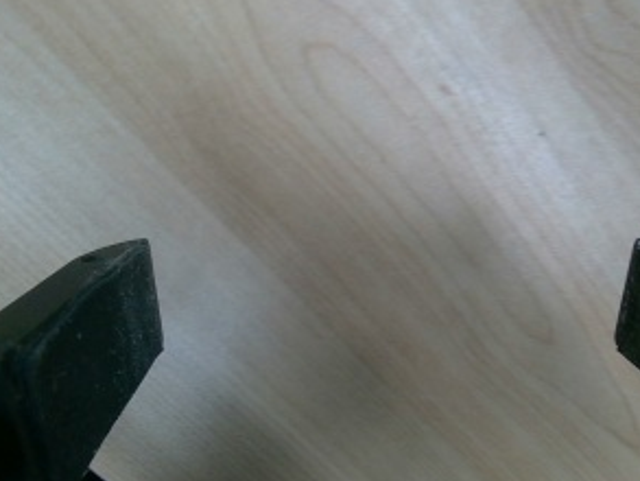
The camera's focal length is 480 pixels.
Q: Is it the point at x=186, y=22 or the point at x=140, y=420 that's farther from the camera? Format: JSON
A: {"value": "point at x=140, y=420"}
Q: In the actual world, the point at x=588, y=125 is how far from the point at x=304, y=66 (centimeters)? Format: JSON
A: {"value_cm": 7.4}
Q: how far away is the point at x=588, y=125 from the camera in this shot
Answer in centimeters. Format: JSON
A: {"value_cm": 11.7}
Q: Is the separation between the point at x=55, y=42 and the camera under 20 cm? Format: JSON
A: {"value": true}
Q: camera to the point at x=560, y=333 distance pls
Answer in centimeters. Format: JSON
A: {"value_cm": 13.0}
